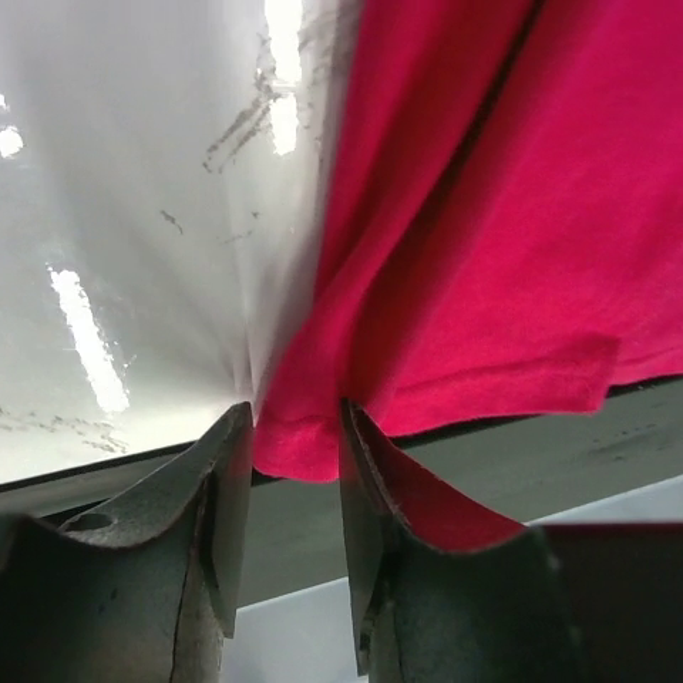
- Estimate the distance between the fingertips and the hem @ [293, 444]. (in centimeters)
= 1.5
